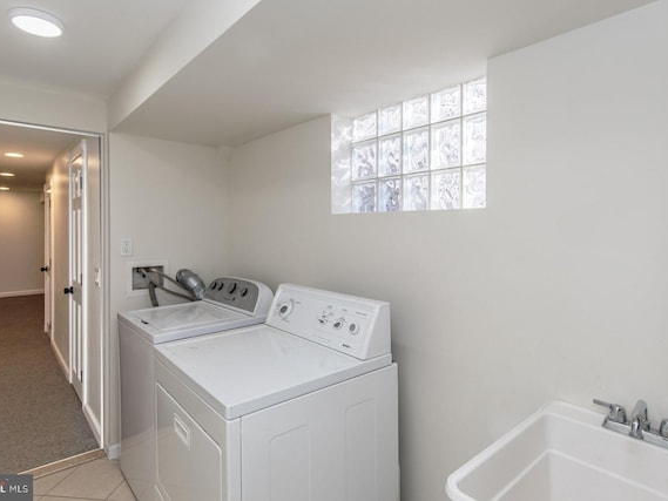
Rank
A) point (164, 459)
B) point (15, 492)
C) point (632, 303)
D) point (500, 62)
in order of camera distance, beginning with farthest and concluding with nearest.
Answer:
point (15, 492)
point (164, 459)
point (500, 62)
point (632, 303)

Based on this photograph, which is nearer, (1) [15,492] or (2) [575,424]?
(2) [575,424]

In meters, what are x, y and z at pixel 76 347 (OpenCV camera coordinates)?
(-2.04, 0.77, 3.15)

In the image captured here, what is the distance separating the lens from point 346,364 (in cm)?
143

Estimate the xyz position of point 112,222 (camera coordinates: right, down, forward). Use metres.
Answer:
(-1.28, -0.16, 2.30)

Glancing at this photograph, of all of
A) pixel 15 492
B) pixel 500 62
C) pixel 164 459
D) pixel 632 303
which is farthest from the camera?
pixel 15 492

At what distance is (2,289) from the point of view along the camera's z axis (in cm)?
735

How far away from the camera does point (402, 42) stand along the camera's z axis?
1.23m

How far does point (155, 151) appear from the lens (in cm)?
246

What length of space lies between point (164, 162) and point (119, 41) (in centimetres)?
96

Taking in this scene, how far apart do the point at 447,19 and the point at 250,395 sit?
3.90 feet

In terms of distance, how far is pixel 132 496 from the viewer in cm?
203

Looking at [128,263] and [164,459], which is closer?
[164,459]

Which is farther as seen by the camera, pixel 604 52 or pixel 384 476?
pixel 384 476

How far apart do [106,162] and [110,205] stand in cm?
26

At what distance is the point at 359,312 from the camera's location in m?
1.56

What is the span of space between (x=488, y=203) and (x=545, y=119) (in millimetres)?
300

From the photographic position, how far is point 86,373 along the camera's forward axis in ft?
9.17

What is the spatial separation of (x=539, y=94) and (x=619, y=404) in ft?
3.01

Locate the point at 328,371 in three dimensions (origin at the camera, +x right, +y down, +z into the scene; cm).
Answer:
(-2, 41, 136)

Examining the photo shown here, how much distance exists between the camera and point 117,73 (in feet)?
6.31

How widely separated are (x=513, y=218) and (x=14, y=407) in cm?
361

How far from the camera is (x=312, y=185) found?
208 cm
